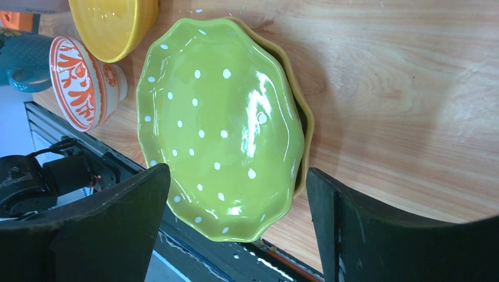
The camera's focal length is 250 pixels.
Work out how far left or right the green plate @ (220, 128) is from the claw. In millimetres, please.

17 mm to the left

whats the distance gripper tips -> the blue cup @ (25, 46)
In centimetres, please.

About 39.7 cm

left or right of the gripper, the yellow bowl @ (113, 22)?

Left

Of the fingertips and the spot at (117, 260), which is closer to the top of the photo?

The fingertips

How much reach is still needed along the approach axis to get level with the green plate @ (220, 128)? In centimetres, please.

About 6.8 cm

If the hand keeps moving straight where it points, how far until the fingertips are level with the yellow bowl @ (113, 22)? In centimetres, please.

About 18.9 cm

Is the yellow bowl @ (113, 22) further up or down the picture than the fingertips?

Up

